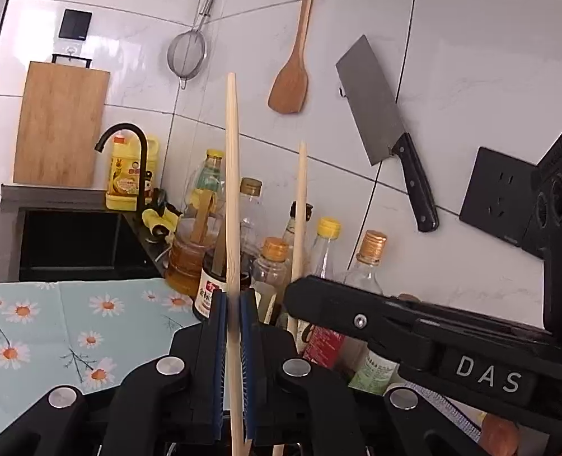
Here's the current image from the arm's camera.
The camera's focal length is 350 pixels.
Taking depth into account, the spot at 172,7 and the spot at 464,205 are 100 centimeters apart.
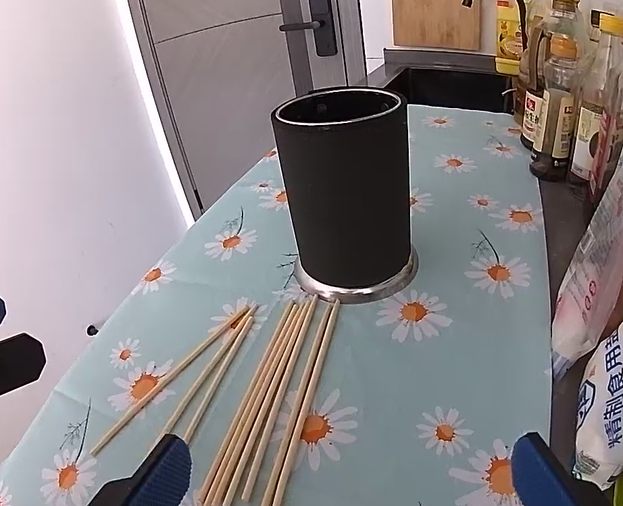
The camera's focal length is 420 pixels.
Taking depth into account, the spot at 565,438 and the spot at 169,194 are 192 centimeters apart.
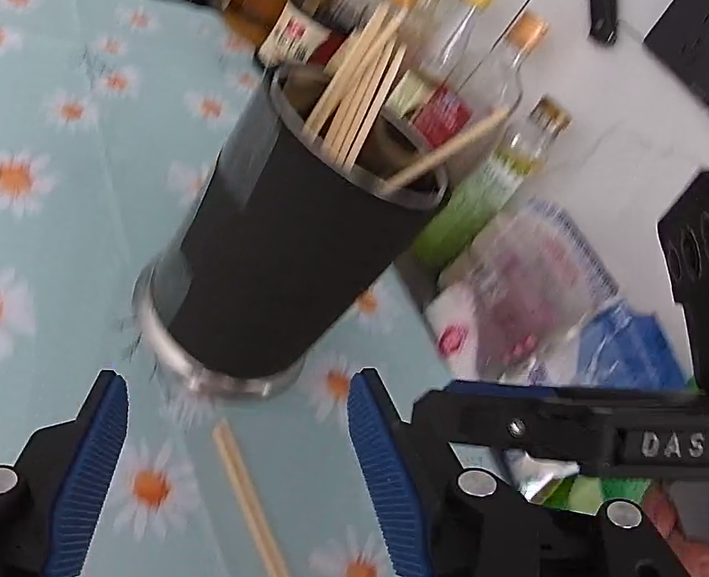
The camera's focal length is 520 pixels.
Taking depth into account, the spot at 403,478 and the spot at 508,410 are 9 centimeters apart.
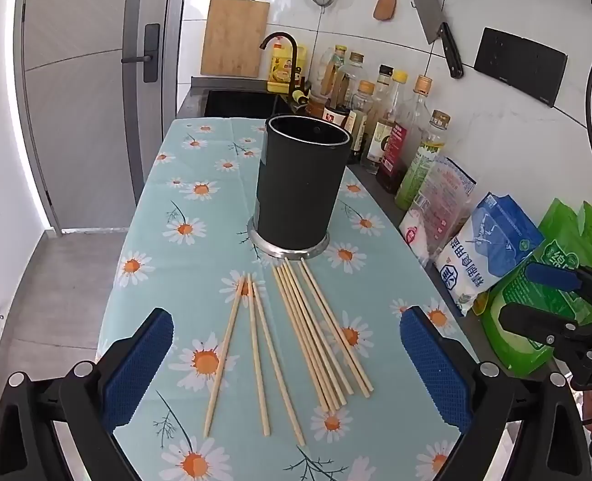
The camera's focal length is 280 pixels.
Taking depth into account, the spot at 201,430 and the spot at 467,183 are 42 centimeters apart.
